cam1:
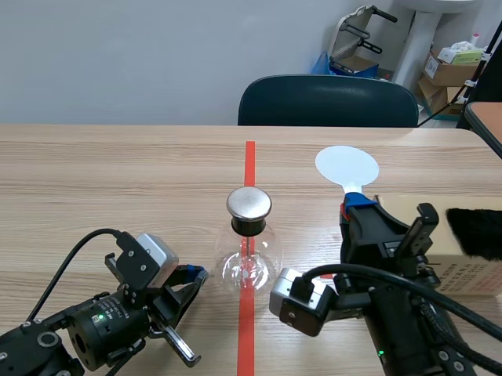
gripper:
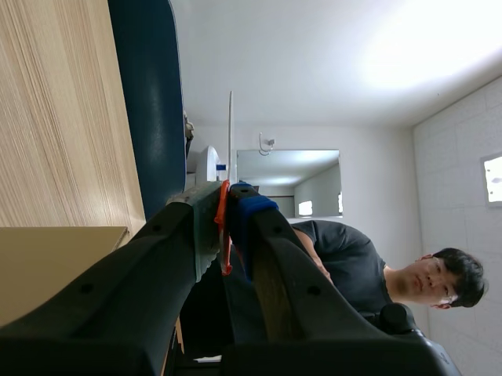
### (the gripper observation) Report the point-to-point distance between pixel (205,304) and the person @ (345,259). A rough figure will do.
0.5 m

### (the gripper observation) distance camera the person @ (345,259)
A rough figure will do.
It's about 1.0 m away.

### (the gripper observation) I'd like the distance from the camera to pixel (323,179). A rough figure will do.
I'd say 3.0 m.

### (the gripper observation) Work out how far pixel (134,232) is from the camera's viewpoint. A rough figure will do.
It's 0.5 m away.

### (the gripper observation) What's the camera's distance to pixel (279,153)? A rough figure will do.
I'd say 2.7 m.

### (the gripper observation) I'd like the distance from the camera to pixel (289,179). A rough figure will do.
It's roughly 3.2 m from the lens.

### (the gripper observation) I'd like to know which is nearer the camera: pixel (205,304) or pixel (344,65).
Pixel (205,304) is in front.

